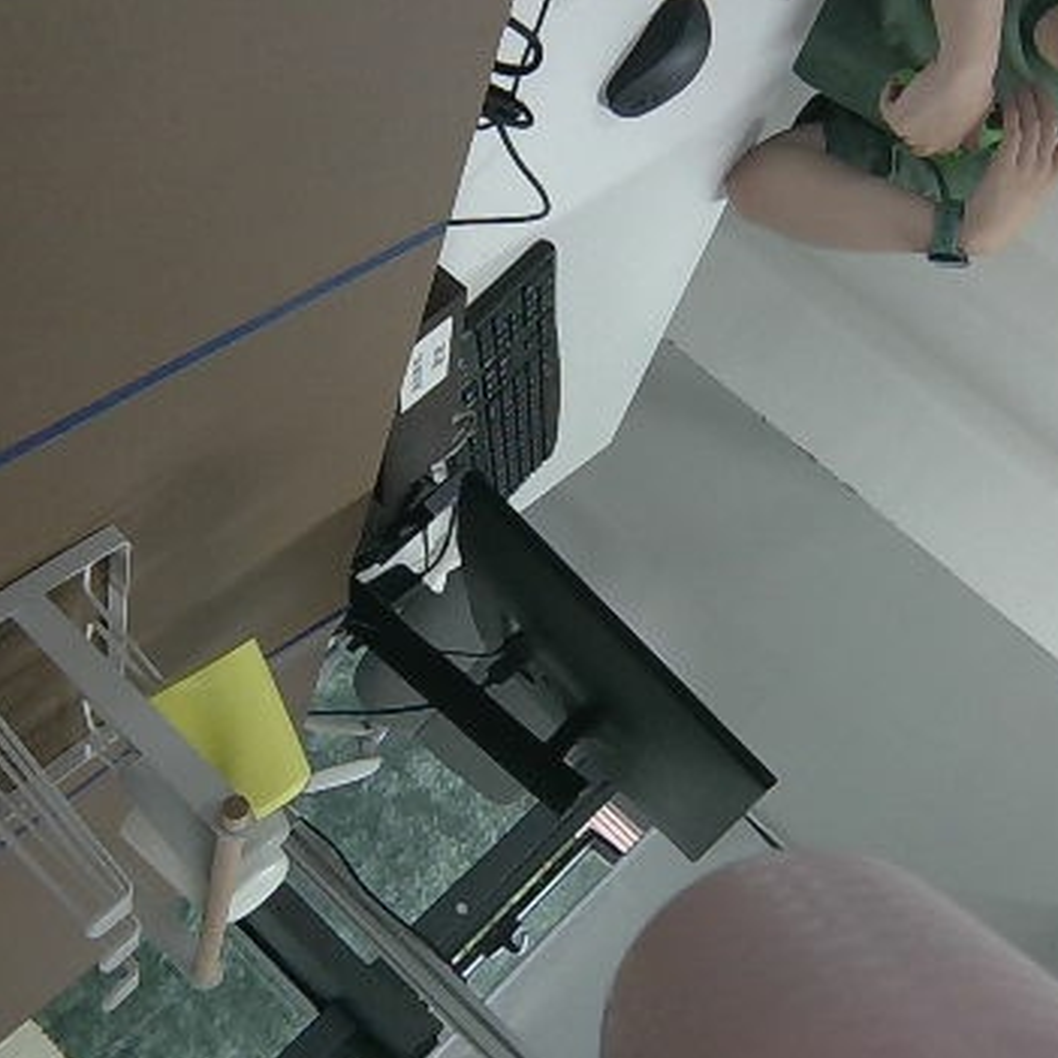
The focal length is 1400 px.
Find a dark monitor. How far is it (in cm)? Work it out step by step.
Pixel: (616, 715)
Opposite edges: (461, 561), (724, 831)
Apparent size = √((724 − 461)² + (831 − 561)²) = 377 px
Actual size ≈ 31.7 cm
Depth = focal length × actual size ÷ apparent size = 1400 × 31.7 ÷ 377 = 117.7 cm
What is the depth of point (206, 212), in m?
0.611
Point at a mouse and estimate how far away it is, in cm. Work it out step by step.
Pixel: (667, 52)
Opposite edges: (624, 115), (704, 1)
Apparent size = √((704 − 624)² + (115 − 1)²) = 139 px
Actual size ≈ 10.2 cm
Depth = focal length × actual size ÷ apparent size = 1400 × 10.2 ÷ 139 = 102.7 cm
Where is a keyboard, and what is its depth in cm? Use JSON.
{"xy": [507, 342], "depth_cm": 122.9}
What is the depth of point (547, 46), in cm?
96.8
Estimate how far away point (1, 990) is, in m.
1.124
